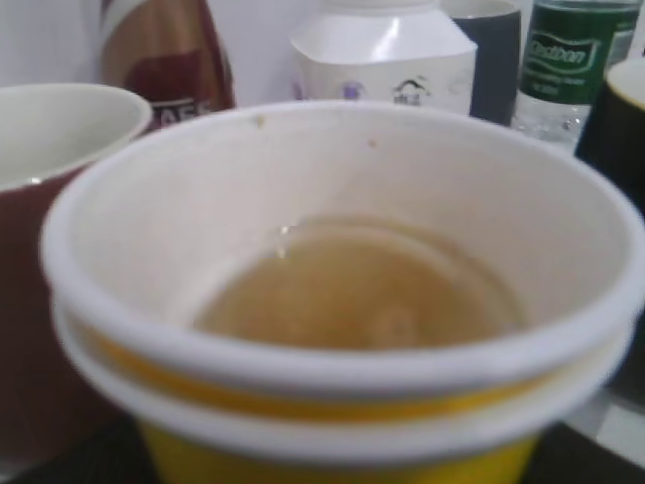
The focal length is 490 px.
Prompt: I want to know how far the spot at pixel [12, 416] is from the camera. Report lengths in inches. Number only.
Response: 4.9

Prompt: Work out how much farther the spot at pixel [248, 91] lies from the camera than the spot at pixel [470, 65] does. Report lengths in inches. Number only.
Response: 6.4

Prompt: How far back from the lens is the spot at pixel [136, 112] in inches? Number only.
Response: 5.6

Prompt: between the spot at pixel [544, 113] and the spot at pixel [502, 37] which is further from camera
Response: spot at pixel [544, 113]

Prompt: How far into the scene is the spot at pixel [348, 58], counting from the camera in inches? Number only.
Response: 5.9

